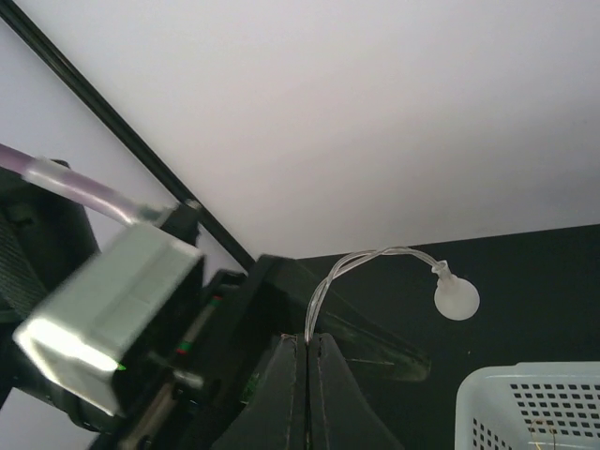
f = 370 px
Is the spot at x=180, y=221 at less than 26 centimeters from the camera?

Yep.

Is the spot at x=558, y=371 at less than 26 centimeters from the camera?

Nope.

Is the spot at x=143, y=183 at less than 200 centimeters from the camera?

Yep.

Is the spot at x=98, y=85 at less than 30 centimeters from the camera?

Nope.

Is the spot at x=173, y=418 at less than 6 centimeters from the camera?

Nope.

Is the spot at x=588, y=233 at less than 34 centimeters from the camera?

Nope.

